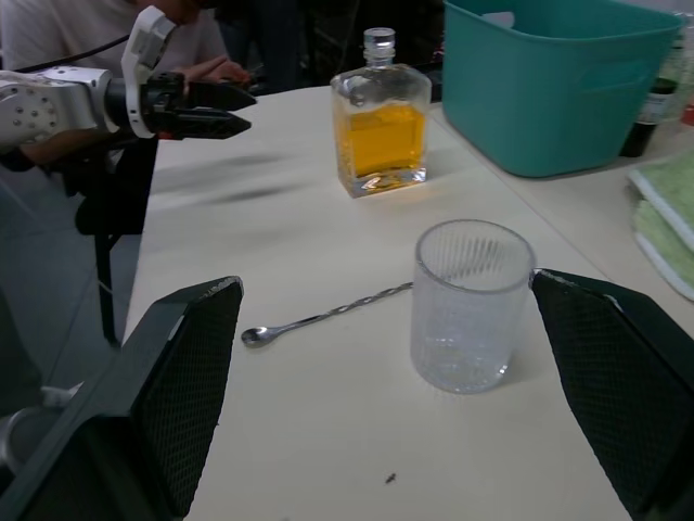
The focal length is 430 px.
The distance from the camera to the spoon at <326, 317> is 0.331m.
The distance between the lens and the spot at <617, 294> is 0.075m.
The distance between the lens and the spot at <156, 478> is 0.062m.
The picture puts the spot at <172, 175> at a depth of 0.515m.
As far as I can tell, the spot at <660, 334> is 0.066m from the camera.
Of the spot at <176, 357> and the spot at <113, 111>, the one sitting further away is the spot at <113, 111>.
